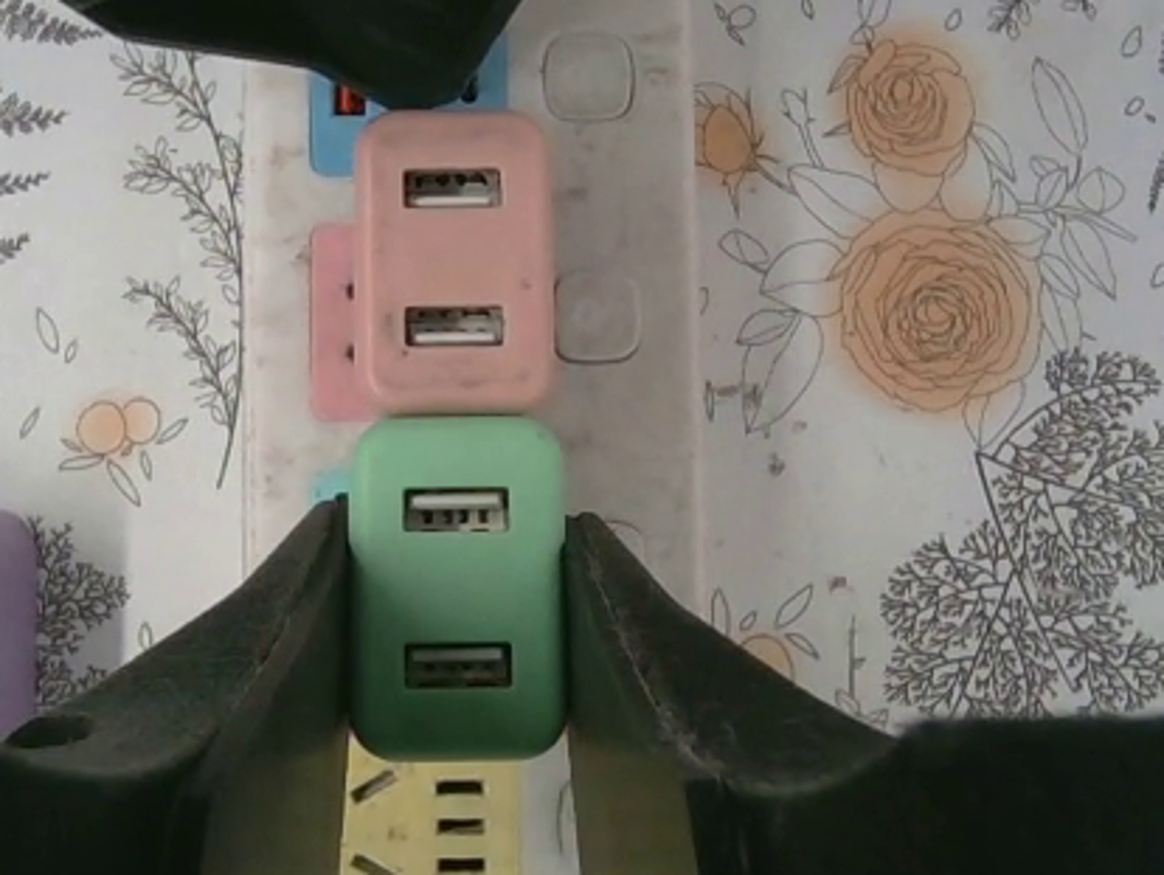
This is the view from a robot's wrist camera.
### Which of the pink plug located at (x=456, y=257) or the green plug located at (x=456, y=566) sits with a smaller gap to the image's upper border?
the pink plug

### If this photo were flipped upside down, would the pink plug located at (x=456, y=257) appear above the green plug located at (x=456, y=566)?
no

